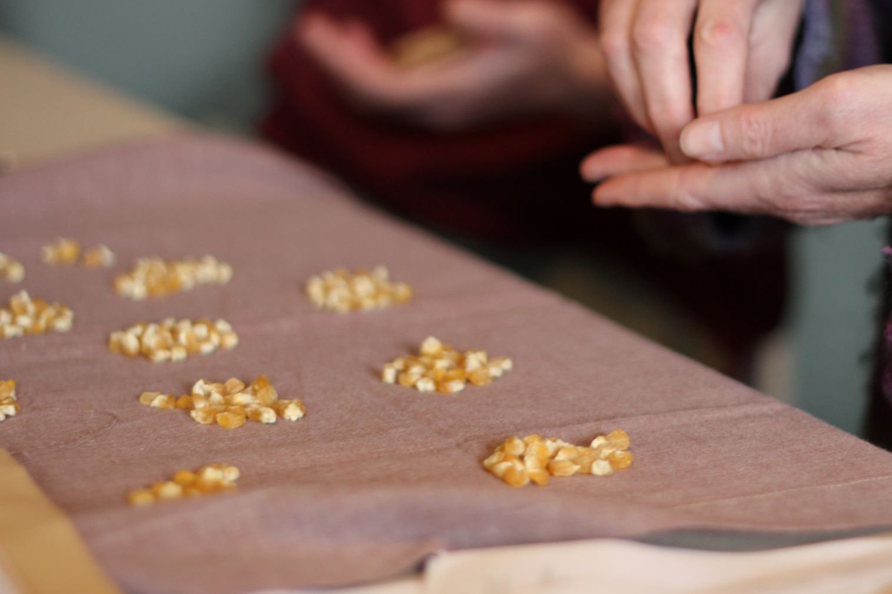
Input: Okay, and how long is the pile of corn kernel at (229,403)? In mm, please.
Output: approx. 85 mm
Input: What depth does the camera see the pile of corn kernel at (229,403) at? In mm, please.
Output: approx. 791 mm
